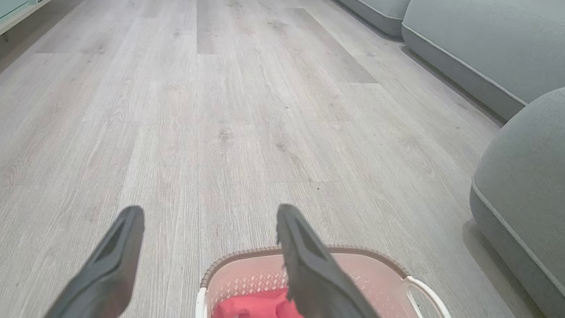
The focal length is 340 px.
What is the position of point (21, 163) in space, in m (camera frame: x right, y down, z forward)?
(-0.697, 0.009, 0.783)

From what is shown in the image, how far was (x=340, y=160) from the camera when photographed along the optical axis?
981 millimetres

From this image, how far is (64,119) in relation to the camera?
3.186 feet

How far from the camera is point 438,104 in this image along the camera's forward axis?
1.357 meters

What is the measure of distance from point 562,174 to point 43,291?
34.87 inches

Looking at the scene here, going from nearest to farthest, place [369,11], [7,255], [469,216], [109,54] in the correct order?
[7,255], [469,216], [109,54], [369,11]

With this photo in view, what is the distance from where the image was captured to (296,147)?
1012mm

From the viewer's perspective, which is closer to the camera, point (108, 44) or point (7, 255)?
point (7, 255)

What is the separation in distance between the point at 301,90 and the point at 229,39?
2.170 feet

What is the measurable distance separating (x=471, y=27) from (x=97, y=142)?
137.7 cm

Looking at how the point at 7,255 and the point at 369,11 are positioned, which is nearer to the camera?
the point at 7,255

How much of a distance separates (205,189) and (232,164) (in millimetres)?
123

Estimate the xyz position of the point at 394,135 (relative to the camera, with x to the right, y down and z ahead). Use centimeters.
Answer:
(34.1, -7.4, 113.0)

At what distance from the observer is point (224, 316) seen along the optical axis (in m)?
0.469

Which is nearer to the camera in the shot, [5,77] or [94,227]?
[94,227]

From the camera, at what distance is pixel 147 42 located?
1615mm

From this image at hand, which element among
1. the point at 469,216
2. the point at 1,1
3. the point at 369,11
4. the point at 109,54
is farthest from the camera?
the point at 369,11

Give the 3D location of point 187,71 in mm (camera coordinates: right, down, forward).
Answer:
(-400, -369, 1369)

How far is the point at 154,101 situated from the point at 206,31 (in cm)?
87.5

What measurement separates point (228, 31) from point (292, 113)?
3.139 feet

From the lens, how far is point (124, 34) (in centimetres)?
166.9

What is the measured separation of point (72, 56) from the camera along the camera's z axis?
54.45 inches

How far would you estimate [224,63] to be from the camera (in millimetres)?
1484
